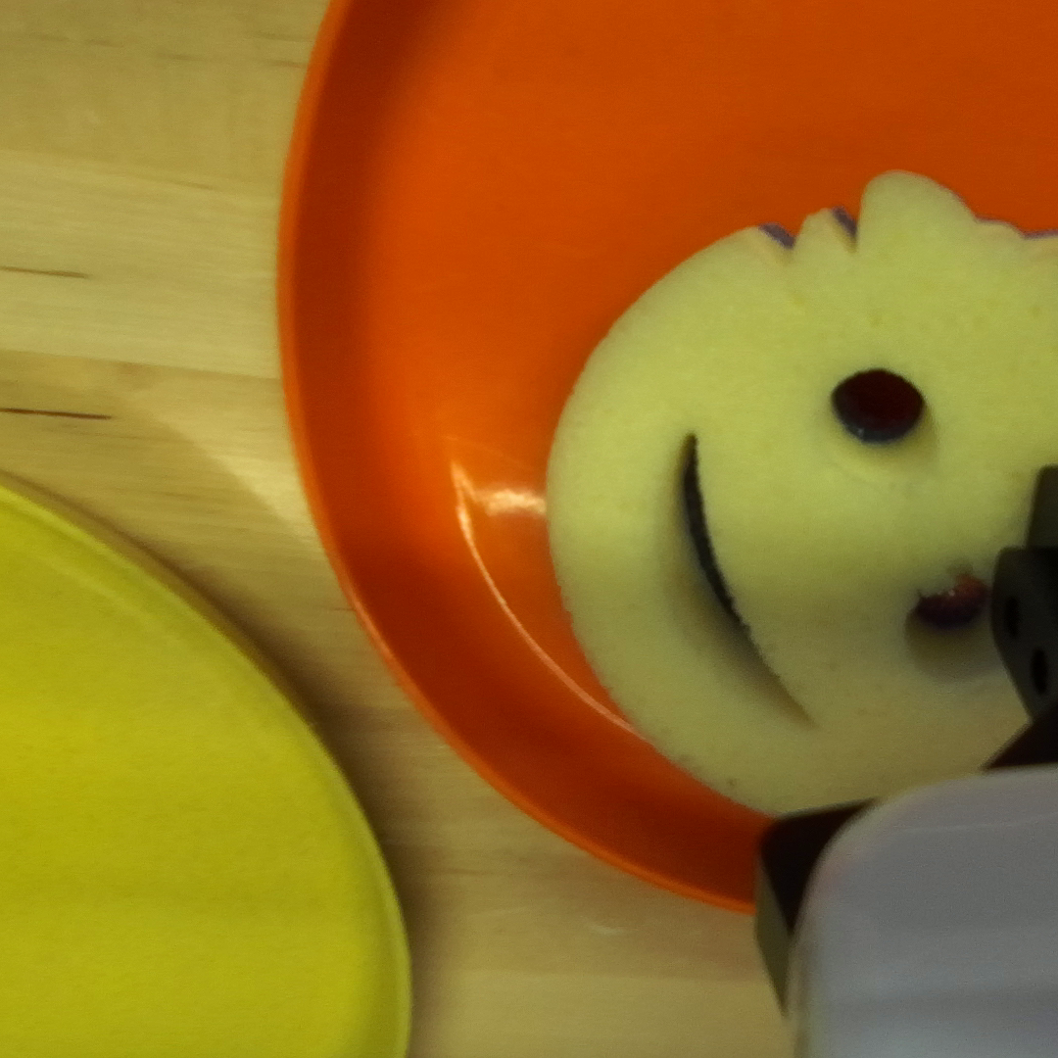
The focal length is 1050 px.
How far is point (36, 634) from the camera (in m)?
0.209
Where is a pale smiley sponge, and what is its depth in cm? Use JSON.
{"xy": [762, 527], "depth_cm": 16.9}
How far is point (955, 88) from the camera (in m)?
0.187
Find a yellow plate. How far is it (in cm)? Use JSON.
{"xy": [64, 876], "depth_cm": 22.9}
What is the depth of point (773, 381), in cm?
16.1
